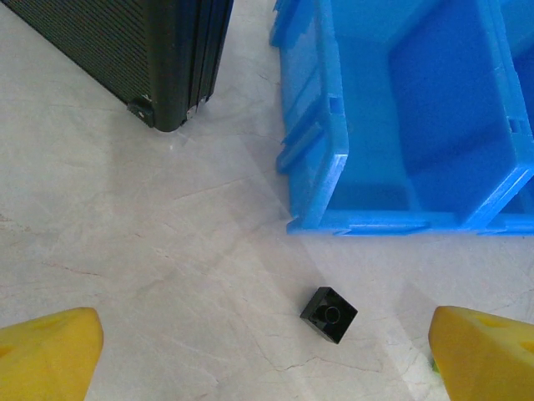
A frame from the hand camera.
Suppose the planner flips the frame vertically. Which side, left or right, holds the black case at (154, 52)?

left

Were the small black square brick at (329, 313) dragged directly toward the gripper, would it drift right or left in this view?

left

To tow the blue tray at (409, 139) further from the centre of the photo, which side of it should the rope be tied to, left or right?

right

